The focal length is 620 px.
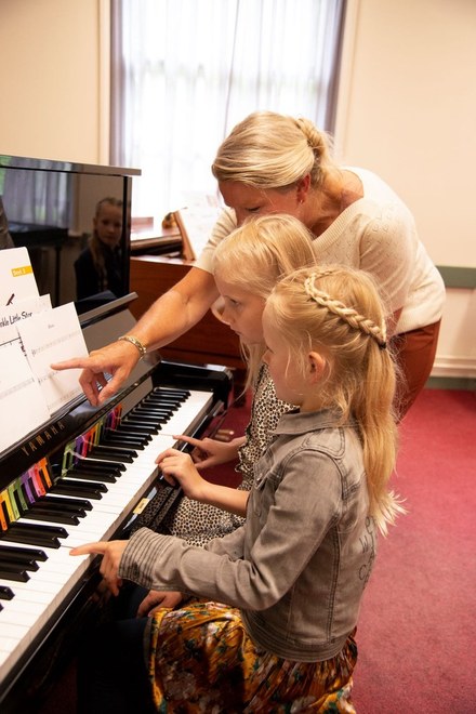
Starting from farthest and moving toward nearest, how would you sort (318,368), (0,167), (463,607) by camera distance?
1. (463,607)
2. (0,167)
3. (318,368)

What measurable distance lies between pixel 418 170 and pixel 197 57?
1.76 metres

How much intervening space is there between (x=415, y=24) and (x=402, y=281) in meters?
3.25

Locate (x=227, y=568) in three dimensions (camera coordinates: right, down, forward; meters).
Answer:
(-0.02, 0.35, 1.04)

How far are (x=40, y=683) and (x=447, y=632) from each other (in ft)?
5.56

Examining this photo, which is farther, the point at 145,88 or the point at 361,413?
the point at 145,88

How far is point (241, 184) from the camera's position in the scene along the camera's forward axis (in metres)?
1.44

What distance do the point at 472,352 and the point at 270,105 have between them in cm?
238

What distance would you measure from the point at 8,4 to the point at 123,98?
3.29ft

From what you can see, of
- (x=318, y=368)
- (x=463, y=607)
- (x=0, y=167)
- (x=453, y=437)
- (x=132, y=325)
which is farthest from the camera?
(x=453, y=437)

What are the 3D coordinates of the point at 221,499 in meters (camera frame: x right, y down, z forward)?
(-0.04, 0.31, 1.35)

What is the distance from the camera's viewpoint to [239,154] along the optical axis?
1.42 meters

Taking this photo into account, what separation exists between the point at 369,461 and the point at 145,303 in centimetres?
189

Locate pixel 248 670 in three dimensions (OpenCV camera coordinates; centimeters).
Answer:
(2, 57, 112)

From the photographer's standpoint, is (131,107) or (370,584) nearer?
(370,584)

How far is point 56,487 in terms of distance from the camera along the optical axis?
129 cm

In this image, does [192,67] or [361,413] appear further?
[192,67]

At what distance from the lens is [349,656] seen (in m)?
1.20

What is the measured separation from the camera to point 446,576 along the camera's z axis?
8.14 feet

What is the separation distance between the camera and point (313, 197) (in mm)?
1614

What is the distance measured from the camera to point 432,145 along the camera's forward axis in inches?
173

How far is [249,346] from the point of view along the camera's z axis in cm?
155

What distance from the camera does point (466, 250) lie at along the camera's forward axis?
456 cm
